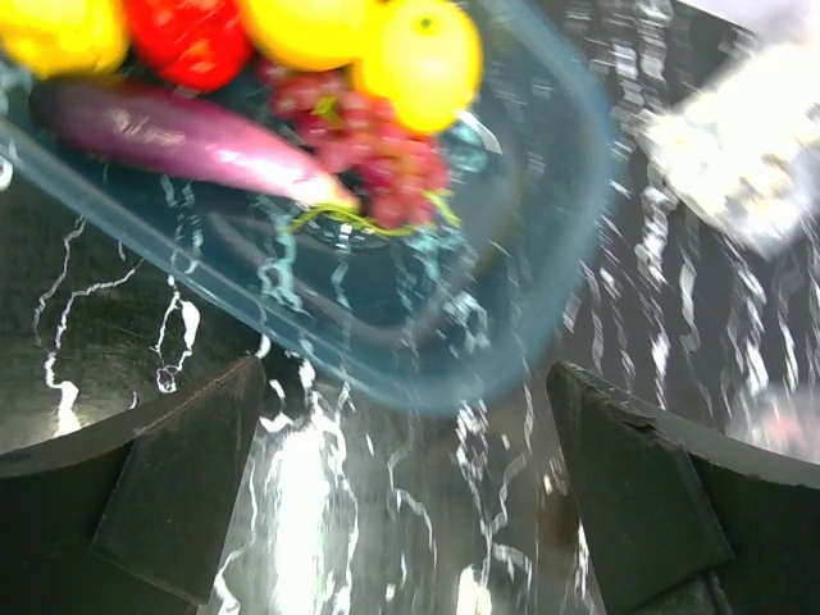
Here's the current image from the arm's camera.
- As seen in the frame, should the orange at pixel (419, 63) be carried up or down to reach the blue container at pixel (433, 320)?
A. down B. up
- A
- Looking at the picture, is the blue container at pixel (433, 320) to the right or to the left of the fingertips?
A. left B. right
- B
